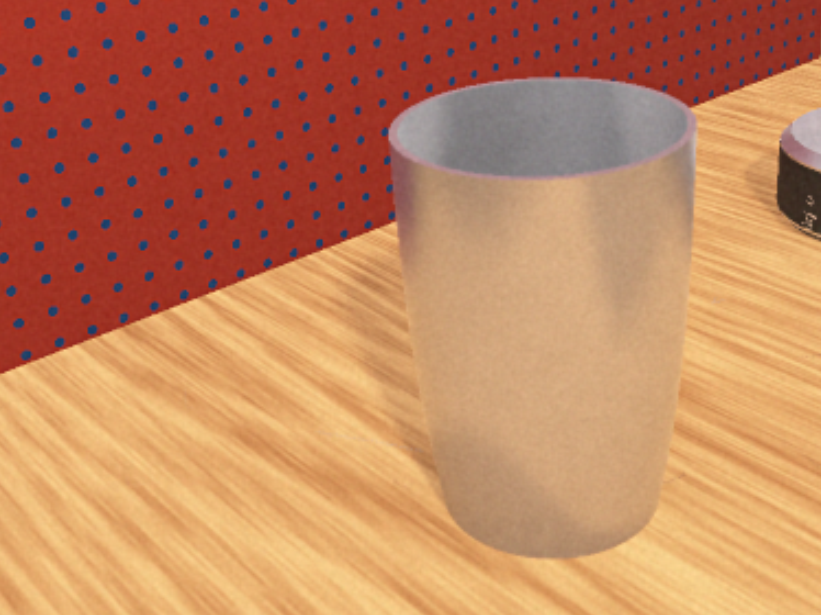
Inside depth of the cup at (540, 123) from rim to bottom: 4.0 inches
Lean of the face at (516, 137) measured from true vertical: 1°
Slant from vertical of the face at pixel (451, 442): 6°
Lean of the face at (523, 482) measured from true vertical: 7°
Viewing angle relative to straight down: 62°
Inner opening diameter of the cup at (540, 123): 2.7 inches
